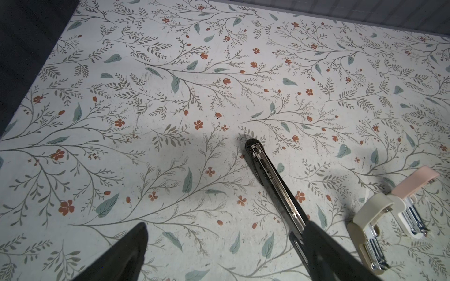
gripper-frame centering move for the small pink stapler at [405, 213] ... 280 millimetres right and 115 millimetres down
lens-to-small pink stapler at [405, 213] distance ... 243 millimetres
